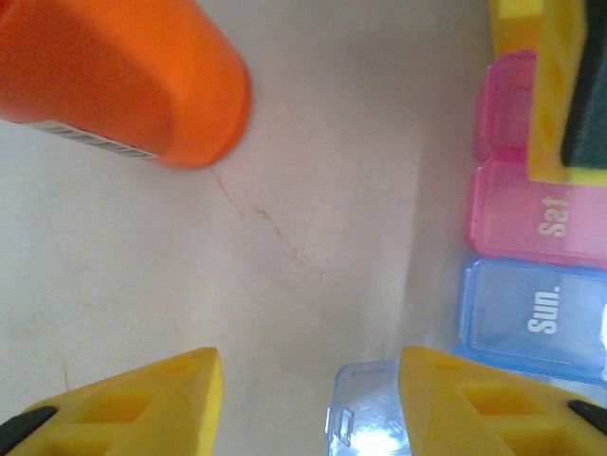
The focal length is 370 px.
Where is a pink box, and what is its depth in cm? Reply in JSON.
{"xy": [506, 90], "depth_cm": 10.3}
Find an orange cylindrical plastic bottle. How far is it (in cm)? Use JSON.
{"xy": [144, 75], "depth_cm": 8.3}
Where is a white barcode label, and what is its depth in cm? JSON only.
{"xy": [53, 127], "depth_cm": 8.3}
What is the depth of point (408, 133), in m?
0.130
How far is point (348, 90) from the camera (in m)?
0.134
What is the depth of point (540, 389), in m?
0.068
